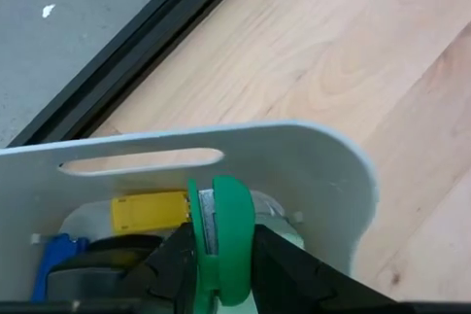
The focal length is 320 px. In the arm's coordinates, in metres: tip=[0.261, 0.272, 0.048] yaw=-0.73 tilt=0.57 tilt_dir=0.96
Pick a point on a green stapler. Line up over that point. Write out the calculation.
Green stapler: pixel (219, 233)
Spot straight below the gripper: (219, 233)
Error right in the image ≈ 0.001 m
Error up in the image ≈ -0.001 m
Image right, in the arm's axes = (cos(yaw), sin(yaw)) = (cos(-0.73), sin(-0.73)) = (0.745, -0.667)
Image up, in the arm's axes = (-sin(yaw), cos(yaw)) = (0.667, 0.745)
Move = error right × image right + error up × image up = 0.001 × (0.745, -0.667) + (-0.001) × (0.667, 0.745) = (0.000, -0.001) m
New position = tip + move = (0.261, 0.272) + (0.000, -0.001) = (0.261, 0.271) m
Distance to move = √(0.000² + (-0.001)²) = 0.001 m
Lined up to begin with (within 0.02 m)? 0.001 < 0.02, so yes
